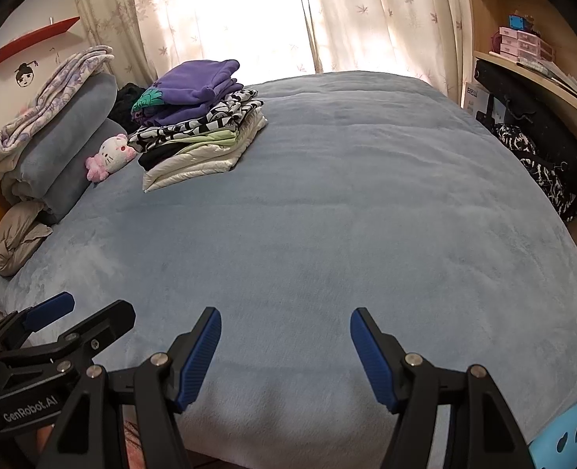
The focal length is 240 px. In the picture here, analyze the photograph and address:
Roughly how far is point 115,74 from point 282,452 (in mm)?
1995

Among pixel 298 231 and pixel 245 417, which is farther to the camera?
pixel 298 231

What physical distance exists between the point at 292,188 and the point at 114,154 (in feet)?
2.449

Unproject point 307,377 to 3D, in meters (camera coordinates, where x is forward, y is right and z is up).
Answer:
(0.210, 0.020, -0.143)

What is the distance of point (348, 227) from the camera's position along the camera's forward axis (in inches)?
13.63

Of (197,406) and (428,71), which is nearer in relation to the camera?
(197,406)

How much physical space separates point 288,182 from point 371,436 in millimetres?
420

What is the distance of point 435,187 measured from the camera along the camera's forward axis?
1.254ft

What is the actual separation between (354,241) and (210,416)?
284 mm

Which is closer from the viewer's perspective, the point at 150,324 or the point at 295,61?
the point at 150,324

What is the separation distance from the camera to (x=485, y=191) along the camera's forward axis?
353 mm

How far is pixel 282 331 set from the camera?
0.829 feet

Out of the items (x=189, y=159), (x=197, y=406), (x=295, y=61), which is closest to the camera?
(x=197, y=406)

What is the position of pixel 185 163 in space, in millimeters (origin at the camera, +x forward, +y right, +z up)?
(520, -245, 173)

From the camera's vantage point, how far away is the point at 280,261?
325mm

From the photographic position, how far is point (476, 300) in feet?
0.732

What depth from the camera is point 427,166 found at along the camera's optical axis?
431 millimetres

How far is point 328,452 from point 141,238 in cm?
47.3

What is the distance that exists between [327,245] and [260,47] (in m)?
1.313

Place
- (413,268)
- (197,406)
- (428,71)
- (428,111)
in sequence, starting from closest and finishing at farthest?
(197,406) < (413,268) < (428,111) < (428,71)

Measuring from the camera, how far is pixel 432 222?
12.73 inches

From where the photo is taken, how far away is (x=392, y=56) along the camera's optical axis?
3.119 feet

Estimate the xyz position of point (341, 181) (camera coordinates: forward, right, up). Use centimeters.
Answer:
(42.9, 9.8, 9.7)
